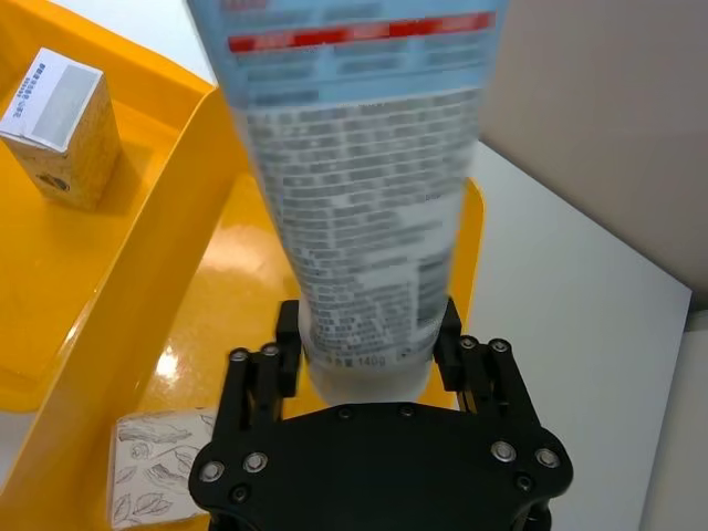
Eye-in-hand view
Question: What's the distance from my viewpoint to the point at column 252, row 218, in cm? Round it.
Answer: The depth is 35 cm.

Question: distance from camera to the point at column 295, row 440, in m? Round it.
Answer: I'd estimate 0.12 m.

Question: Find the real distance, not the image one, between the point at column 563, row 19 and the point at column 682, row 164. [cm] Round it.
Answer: Looks like 17 cm.

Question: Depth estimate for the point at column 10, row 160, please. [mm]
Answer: It's about 316 mm away.

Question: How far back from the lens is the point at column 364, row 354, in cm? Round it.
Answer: I'd say 15 cm.

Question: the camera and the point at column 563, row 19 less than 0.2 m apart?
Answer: nope

